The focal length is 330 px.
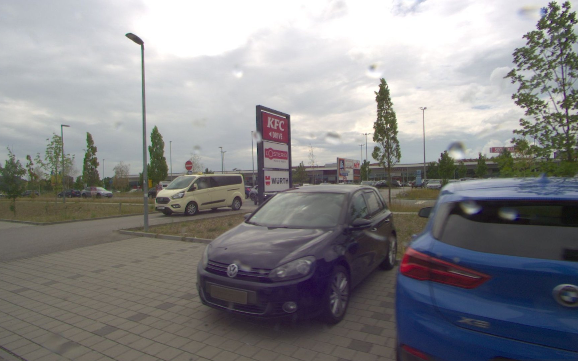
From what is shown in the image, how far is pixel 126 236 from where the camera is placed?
950cm

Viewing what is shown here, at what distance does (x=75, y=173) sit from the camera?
6885 centimetres

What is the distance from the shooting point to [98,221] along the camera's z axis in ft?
45.7

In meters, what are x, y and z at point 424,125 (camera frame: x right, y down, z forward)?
(17.47, -6.79, 43.06)

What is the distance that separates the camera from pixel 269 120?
13852 millimetres

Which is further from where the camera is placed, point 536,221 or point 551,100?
point 551,100

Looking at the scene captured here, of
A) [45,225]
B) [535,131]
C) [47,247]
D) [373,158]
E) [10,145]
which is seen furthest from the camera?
[10,145]

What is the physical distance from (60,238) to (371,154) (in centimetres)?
1517

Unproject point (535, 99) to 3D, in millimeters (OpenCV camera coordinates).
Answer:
(6184, -1952, 8480)

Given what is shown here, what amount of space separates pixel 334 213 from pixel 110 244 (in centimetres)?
598

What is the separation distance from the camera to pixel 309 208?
5.64 metres

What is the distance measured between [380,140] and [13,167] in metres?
28.0

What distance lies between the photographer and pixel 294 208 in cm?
574

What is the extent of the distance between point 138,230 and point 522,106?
38.6 feet

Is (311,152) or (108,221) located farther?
(311,152)

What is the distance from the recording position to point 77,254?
7.22 m

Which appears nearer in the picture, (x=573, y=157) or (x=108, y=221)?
(x=573, y=157)

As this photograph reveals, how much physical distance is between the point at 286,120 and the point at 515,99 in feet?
28.7

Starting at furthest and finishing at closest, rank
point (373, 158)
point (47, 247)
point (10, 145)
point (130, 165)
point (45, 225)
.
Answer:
point (130, 165)
point (10, 145)
point (373, 158)
point (45, 225)
point (47, 247)

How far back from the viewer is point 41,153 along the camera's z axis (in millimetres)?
21815

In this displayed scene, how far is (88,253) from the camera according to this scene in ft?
24.0

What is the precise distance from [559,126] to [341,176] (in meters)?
31.4

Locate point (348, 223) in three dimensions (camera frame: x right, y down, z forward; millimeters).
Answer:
(764, 527, 4185)
